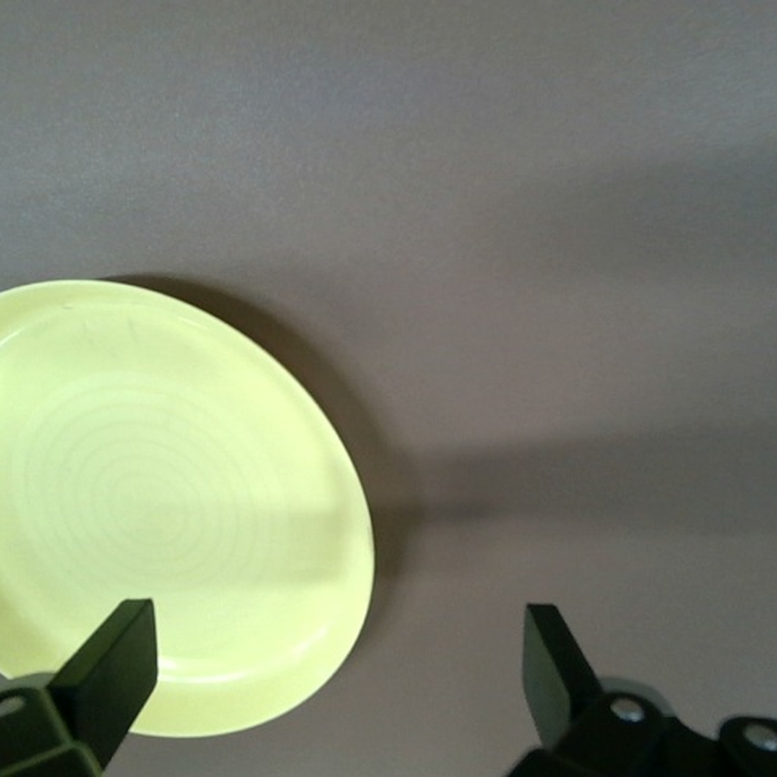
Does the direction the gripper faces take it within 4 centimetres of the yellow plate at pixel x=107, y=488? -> No.
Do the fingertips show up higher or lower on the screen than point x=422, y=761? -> Higher.
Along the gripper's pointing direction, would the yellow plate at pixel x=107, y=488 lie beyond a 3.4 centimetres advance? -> Yes.
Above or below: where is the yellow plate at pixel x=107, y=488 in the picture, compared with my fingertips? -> Above.
